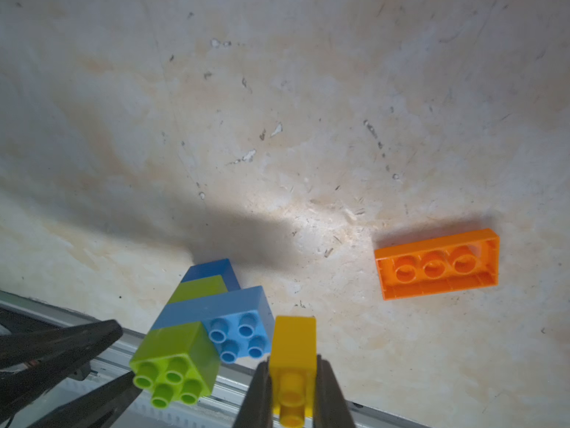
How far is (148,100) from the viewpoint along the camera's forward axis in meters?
0.149

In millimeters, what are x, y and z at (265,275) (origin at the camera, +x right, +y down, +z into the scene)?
(-15, 44, 187)

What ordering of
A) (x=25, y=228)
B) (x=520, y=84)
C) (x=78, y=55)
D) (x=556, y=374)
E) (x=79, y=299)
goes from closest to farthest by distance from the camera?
1. (x=520, y=84)
2. (x=78, y=55)
3. (x=556, y=374)
4. (x=25, y=228)
5. (x=79, y=299)

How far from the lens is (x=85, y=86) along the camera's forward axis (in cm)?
15.4

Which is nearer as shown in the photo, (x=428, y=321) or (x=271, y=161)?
(x=271, y=161)

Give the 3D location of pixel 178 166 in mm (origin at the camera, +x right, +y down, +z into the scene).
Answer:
(-68, -28, 163)

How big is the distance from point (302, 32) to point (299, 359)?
0.427 ft

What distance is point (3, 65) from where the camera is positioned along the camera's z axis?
158 millimetres

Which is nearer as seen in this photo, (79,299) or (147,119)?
(147,119)

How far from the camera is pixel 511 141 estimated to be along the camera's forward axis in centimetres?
11.9

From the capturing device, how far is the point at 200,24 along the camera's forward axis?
0.419ft

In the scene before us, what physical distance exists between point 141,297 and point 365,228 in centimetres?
20.4

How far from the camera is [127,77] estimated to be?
14.6 centimetres

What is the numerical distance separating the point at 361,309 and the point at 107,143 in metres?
0.205

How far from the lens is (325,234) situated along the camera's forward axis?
16.2cm

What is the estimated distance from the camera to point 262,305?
0.133m

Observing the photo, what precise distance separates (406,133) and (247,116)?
86mm

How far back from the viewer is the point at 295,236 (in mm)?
167

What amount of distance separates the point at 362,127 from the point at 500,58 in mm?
62

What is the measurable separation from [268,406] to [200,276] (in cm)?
12.2

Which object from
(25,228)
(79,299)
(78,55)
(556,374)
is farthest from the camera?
(79,299)

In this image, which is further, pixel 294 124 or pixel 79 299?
pixel 79 299

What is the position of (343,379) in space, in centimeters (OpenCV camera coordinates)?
(5.5, 14.2, 22.0)
